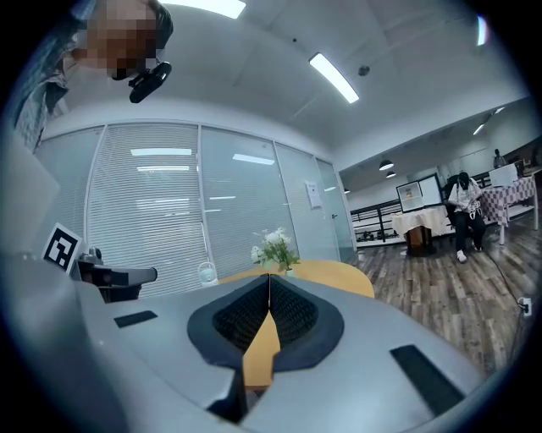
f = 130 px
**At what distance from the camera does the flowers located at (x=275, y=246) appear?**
The depth is 0.533 meters.

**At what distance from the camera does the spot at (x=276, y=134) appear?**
The depth is 1.948 meters.

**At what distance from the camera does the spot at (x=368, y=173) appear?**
The depth is 3.861 meters.

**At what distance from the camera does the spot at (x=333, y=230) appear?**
The depth is 2.262 meters.

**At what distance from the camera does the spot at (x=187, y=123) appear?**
The depth is 1.093 meters.

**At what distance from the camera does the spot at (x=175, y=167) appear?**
The depth is 0.991 meters.

